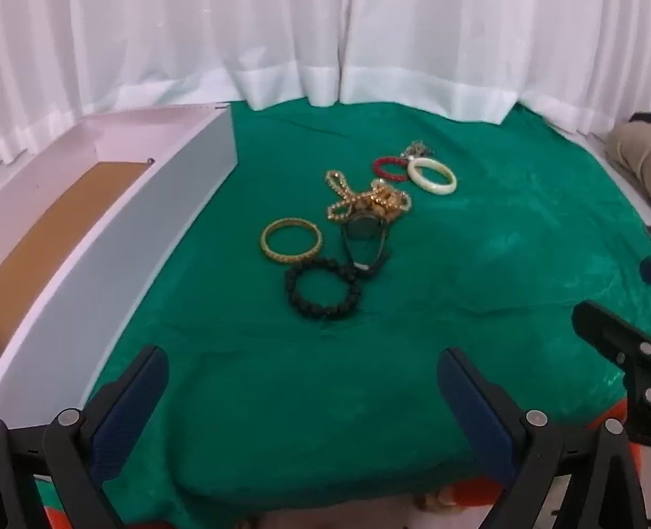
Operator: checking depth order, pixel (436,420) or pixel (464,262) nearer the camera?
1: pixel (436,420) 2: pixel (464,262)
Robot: 1
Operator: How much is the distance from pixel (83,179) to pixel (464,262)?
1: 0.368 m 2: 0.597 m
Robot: 2
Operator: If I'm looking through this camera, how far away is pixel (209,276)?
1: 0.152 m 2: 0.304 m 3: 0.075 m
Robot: 2
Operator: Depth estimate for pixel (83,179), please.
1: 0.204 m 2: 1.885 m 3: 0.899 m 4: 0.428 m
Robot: 4
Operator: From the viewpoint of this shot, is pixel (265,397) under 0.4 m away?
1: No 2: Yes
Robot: 2
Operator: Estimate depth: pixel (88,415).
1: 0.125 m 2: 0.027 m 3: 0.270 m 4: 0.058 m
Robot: 4
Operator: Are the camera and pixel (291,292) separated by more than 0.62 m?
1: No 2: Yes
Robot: 1
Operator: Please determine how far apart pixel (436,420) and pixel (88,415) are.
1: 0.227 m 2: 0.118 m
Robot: 1
